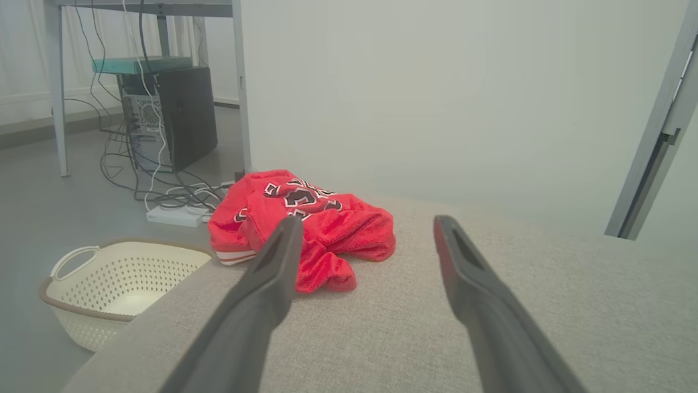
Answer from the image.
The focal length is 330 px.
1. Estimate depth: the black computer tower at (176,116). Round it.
1.63 meters
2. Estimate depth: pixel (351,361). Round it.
0.25 meters
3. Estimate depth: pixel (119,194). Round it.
1.50 meters
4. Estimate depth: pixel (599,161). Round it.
0.66 meters
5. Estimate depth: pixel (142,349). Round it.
0.28 meters
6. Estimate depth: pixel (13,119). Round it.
1.92 meters
